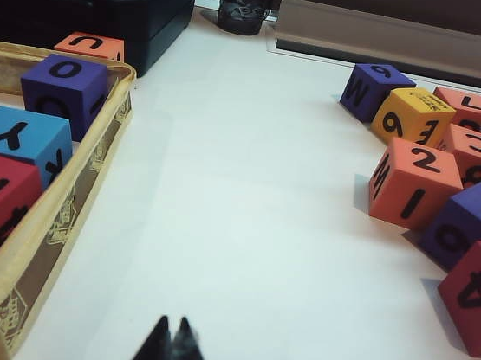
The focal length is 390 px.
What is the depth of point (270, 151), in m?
0.38
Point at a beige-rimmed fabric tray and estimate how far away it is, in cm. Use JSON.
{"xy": [9, 294], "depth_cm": 17.7}
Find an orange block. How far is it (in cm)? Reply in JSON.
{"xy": [414, 178], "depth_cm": 29.4}
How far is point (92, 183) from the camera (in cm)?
28.7
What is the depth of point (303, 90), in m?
0.50
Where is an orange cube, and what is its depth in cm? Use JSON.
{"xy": [460, 141], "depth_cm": 34.5}
